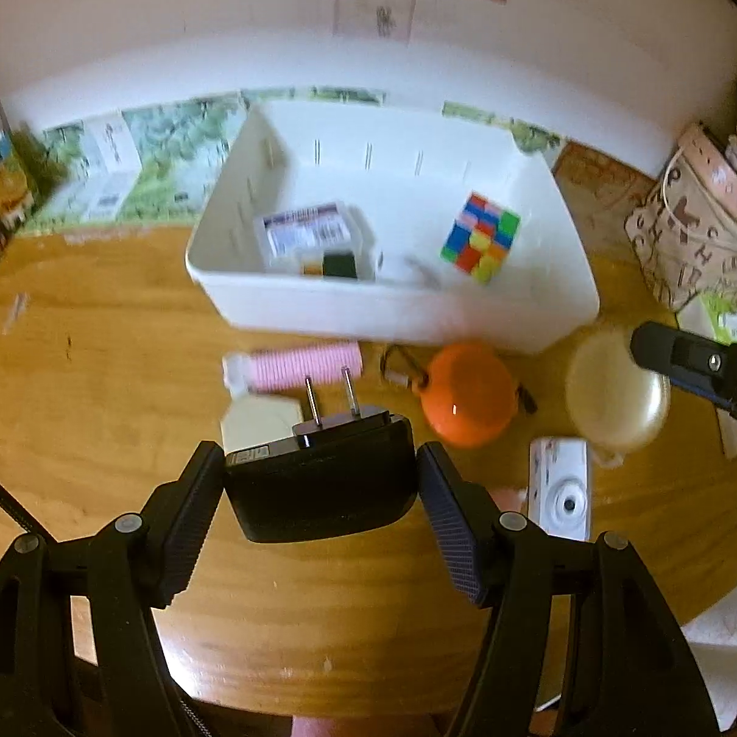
[request] With focus locked on the pink ribbed roller, does the black plug adapter sit behind the focus or in front of the focus?
[reply] in front of the focus
[request] Suppose a leash fixed at the camera lets a toy go as far as the pale block at pixel (x=259, y=424) at most. Could the toy get to the black plug adapter?
[reply] yes
